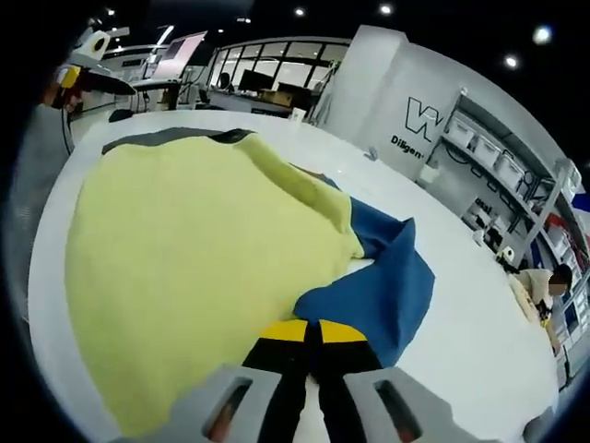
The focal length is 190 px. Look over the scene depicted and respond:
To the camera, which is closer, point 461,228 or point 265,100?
point 461,228

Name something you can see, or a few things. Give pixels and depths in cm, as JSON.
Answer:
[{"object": "grey strip", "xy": [166, 138], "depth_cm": 27.5}]

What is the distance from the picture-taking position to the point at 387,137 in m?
2.302

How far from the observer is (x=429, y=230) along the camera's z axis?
0.388 meters

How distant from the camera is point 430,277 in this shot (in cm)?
19.9

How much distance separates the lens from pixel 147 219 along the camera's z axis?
134 mm

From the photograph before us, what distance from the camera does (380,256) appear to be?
0.206 metres

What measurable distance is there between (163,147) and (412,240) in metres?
0.405

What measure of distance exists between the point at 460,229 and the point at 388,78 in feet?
8.067

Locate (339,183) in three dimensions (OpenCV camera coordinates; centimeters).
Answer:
(6.6, -9.7, 38.1)

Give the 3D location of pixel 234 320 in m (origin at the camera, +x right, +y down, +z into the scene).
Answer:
(-0.046, 0.057, 0.109)

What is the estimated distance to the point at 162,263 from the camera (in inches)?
4.50

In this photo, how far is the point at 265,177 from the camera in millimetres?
275

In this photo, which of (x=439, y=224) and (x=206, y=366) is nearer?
(x=206, y=366)

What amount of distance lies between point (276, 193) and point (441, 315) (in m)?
0.264

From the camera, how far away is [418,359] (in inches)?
4.94

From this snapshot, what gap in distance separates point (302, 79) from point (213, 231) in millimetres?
4329

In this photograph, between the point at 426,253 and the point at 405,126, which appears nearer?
the point at 426,253
